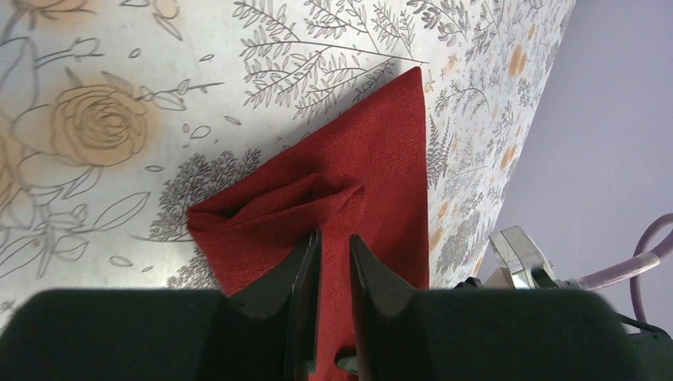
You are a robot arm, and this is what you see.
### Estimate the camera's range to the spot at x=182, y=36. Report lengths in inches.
4.6 inches

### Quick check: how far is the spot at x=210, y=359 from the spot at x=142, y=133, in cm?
10.4 centimeters

